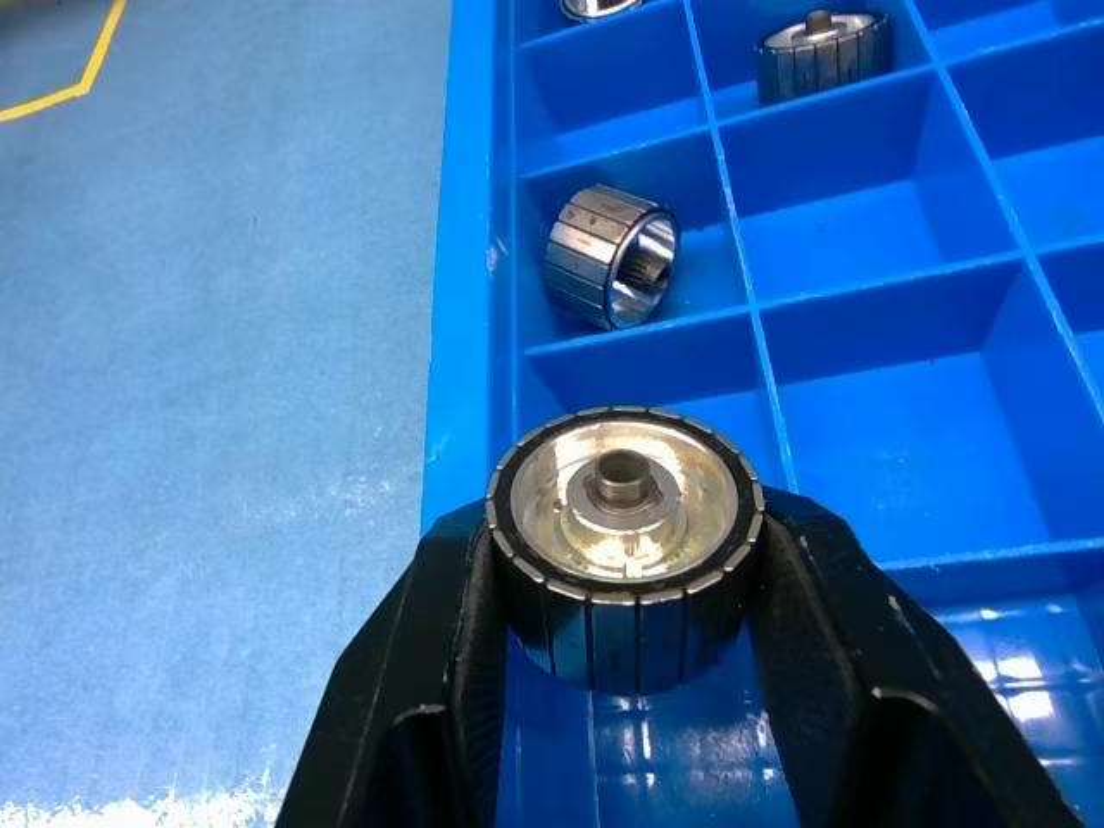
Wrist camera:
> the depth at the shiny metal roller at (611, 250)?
16.1 cm from the camera.
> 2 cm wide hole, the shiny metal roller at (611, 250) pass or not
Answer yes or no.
No
